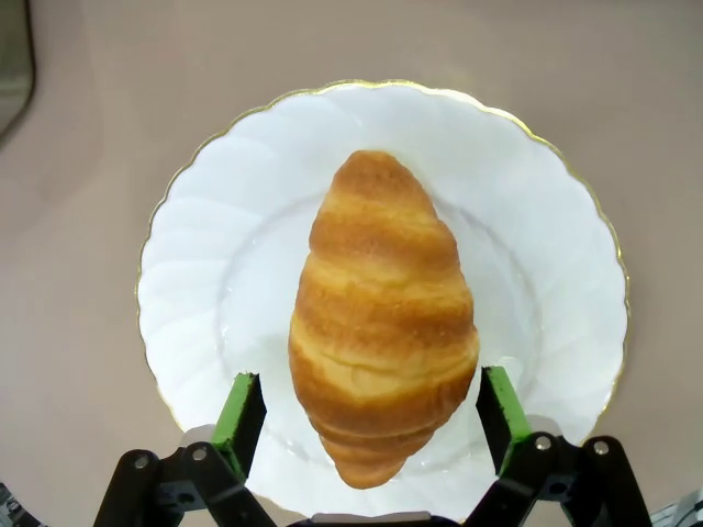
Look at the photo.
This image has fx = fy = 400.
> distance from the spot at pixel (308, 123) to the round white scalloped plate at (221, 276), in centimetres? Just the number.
7.2
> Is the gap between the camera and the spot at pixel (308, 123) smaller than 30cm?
Yes.
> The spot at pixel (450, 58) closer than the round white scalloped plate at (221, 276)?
Yes.
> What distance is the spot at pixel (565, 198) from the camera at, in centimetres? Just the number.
12.4
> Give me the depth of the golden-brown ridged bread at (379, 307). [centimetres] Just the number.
11.7
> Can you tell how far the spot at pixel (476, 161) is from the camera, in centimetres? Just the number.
12.7
